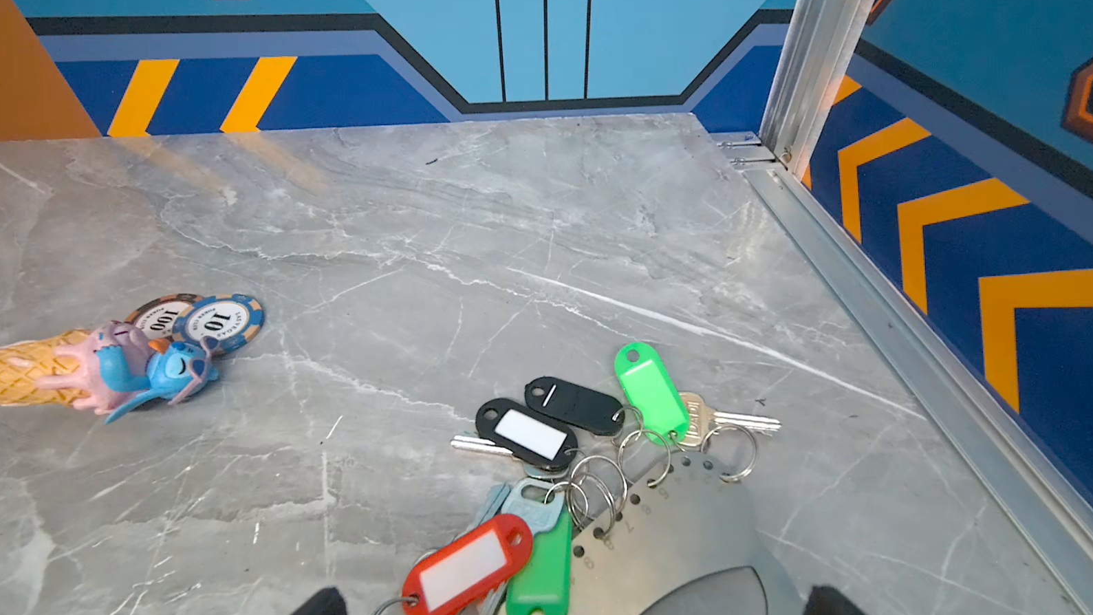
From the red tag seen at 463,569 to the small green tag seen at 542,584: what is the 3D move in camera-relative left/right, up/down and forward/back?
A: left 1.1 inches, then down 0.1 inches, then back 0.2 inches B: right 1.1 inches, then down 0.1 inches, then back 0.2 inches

B

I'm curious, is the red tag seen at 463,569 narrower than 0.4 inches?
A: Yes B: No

B

